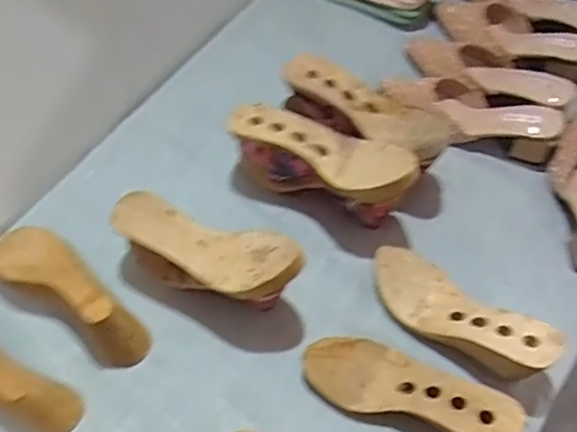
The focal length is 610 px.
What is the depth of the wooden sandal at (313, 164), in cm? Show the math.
Endpoints: (228, 119), (416, 181)
True span ≈ 24.9 cm
Apparent span = √((416 − 228)² + (181 − 119)²) = 198 px
Depth = focal length × true span / apparent span = 610 × 24.9 / 198 = 76.7 cm
